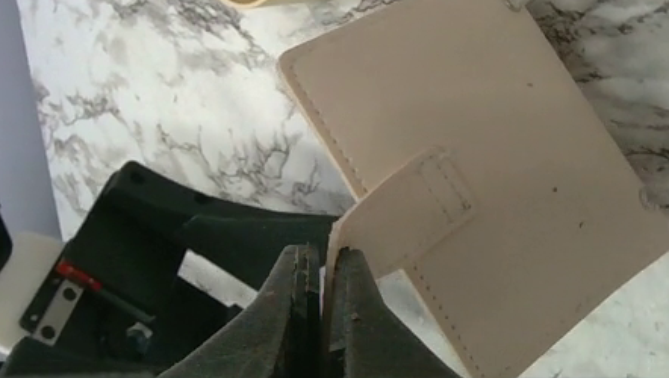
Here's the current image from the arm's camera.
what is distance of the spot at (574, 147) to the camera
around 7.3 in
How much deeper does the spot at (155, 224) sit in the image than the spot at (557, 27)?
around 3.2 in
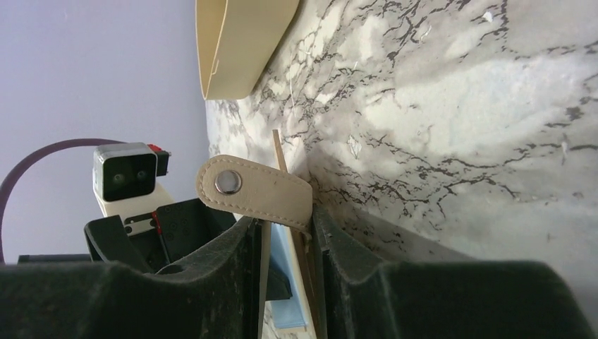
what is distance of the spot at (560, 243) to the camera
around 2.6 in
